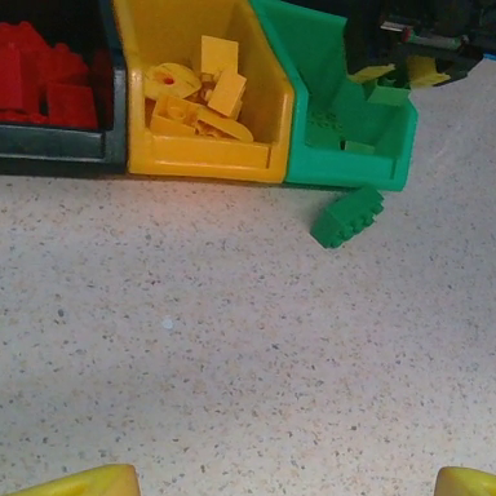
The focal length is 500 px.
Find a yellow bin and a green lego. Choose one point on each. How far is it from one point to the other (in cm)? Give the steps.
Yellow bin: pixel (163, 31), depth ≈ 43.0 cm
Green lego: pixel (349, 216), depth ≈ 39.6 cm
Gap across the image ≈ 22.7 cm
Depth gap = 43.0 − 39.6 = 3.4 cm
Straight-line distance = √(gap across the image² + depth gap²) = √(22.7² + 3.4²) = 23.0 cm
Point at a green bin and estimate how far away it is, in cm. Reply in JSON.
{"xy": [349, 141], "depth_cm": 45.1}
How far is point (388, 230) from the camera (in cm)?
45.5
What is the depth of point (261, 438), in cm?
30.1
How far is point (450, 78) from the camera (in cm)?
36.5
